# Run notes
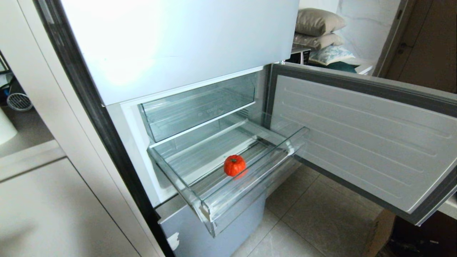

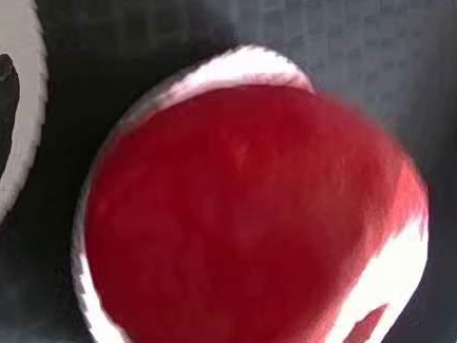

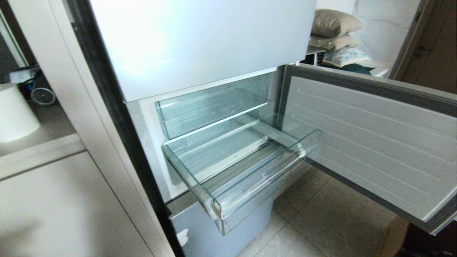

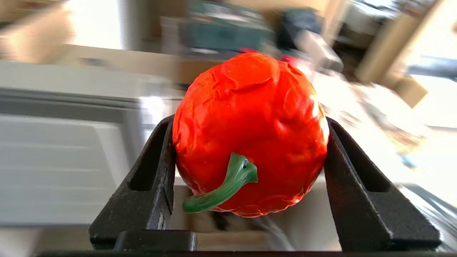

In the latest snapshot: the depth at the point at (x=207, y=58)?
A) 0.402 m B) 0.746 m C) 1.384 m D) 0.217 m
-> B)
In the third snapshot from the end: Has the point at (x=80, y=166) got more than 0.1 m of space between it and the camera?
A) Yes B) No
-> A)
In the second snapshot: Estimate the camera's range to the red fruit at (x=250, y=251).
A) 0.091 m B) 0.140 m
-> B)
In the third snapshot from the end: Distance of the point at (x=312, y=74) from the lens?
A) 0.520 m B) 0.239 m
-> B)
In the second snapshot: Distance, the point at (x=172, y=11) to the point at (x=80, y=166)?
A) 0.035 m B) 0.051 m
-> B)
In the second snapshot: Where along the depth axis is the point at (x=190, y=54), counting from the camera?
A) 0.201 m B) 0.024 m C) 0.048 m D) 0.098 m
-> A)
